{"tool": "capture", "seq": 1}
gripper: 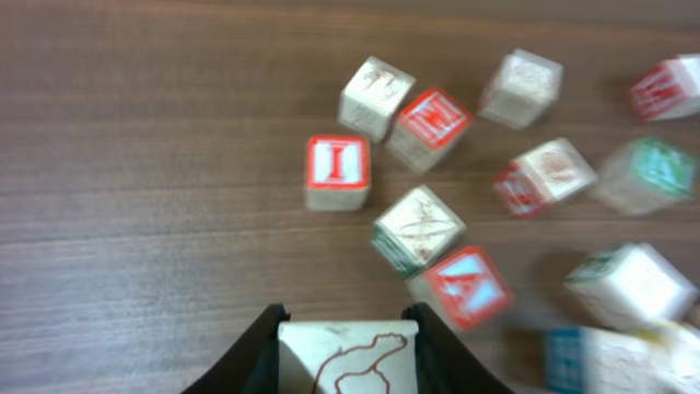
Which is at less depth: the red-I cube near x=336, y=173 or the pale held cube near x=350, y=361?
Closer: the pale held cube
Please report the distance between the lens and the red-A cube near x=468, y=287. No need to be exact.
Approximately 17 centimeters.
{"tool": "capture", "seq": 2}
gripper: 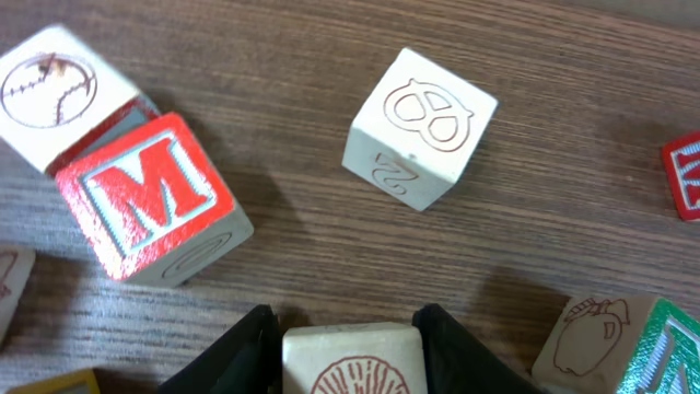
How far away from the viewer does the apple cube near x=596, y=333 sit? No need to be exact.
Looks like 9 centimeters.
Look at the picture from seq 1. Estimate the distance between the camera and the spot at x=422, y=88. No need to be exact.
Maybe 24 centimeters.
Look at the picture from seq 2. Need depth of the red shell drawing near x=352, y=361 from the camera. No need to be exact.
I'd estimate 7 centimeters.
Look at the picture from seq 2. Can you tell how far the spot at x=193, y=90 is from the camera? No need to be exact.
12 centimeters from the camera.
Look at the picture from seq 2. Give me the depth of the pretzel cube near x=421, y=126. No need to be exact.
Its depth is about 9 centimeters.
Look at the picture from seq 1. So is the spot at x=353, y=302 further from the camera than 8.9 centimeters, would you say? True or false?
true
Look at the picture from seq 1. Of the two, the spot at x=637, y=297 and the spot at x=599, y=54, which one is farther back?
The spot at x=599, y=54, I'd say.
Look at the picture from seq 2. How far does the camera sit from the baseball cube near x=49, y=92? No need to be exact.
About 9 centimeters.
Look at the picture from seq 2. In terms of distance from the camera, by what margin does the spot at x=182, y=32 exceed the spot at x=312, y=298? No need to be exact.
The spot at x=182, y=32 is farther by 2 centimeters.
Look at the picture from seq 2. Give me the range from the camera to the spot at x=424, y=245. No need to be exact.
Estimated at 12 centimeters.
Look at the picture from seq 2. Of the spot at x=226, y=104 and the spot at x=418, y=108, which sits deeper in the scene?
The spot at x=226, y=104 sits farther back.
